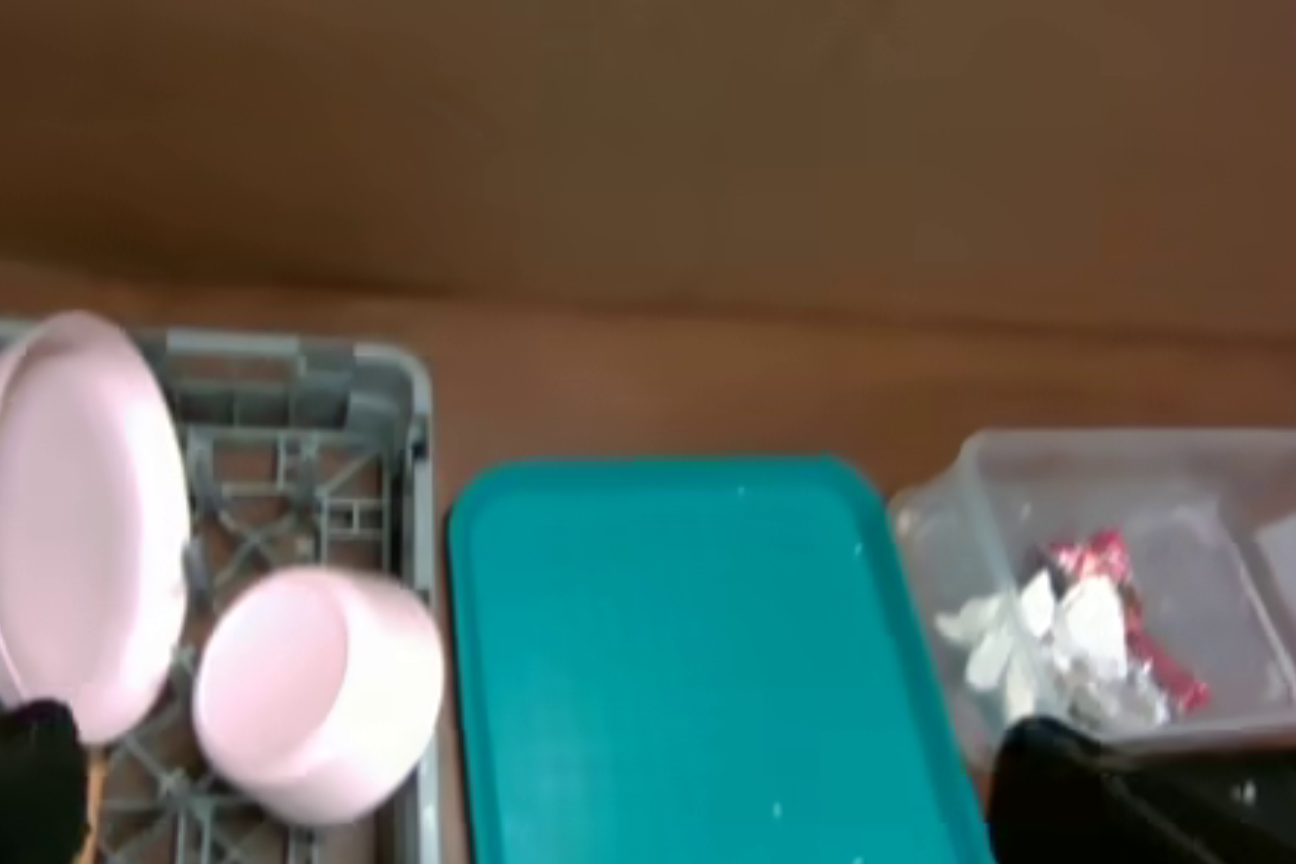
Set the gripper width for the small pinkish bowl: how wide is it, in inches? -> 4.3 inches
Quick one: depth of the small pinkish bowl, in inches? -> 15.8 inches
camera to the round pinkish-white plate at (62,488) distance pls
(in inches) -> 16.7 inches
